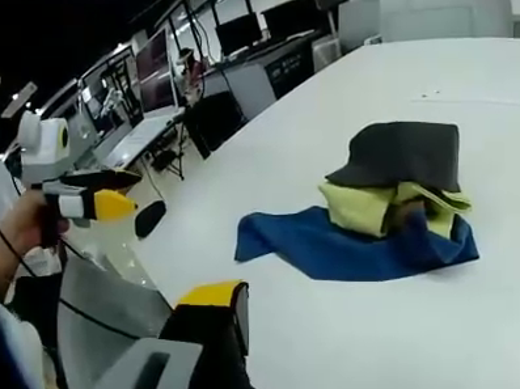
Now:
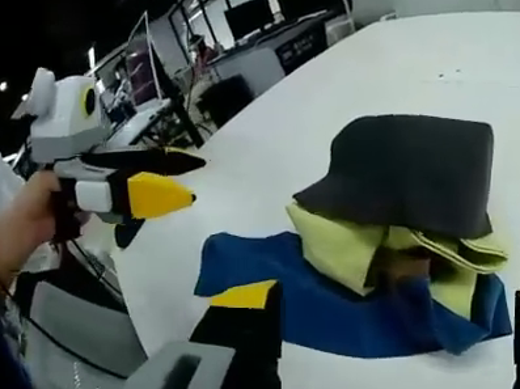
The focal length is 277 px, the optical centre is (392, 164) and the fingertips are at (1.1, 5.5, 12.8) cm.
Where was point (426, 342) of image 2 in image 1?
[424, 262]
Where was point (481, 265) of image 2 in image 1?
[455, 207]
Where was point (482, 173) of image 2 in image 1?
[452, 153]
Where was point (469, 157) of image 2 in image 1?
[444, 143]
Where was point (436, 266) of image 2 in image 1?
[428, 207]
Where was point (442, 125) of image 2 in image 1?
[428, 126]
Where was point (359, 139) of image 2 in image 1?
[373, 137]
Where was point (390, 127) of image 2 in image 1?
[396, 128]
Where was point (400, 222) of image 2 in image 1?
[406, 178]
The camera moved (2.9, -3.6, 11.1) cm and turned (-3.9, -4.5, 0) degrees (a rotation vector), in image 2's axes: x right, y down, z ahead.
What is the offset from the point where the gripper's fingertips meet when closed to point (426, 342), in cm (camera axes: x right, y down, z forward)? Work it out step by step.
Match in image 1: (424, 262)
Lens distortion: too large to triangulate
Depth ~ 15.0 cm
Right of the camera ~ 2.1 cm
Down from the camera ~ 11.4 cm
From the fingertips = (right, down, depth) - fingertips = (2.1, 11.4, 15.0) - (1.1, 5.5, 12.8) = (1.0, 5.9, 2.2) cm
Between the fingers? no
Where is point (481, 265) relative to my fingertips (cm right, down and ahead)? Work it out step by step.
Match in image 1: (455, 207)
Lens distortion: too large to triangulate
Depth ~ 15.5 cm
Right of the camera ~ 5.4 cm
Down from the camera ~ 6.2 cm
From the fingertips = (right, down, depth) - fingertips = (5.4, 6.2, 15.5) - (1.1, 5.5, 12.8) = (4.3, 0.7, 2.7) cm
Between the fingers? no
